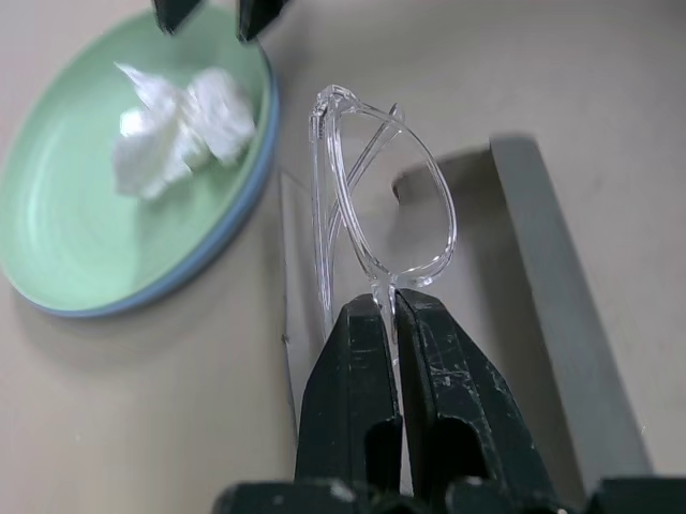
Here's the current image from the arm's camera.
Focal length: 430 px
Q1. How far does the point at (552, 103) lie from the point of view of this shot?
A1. approximately 18.4 cm

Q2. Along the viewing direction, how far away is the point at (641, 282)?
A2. approximately 15.1 cm

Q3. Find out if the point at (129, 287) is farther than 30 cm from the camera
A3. no

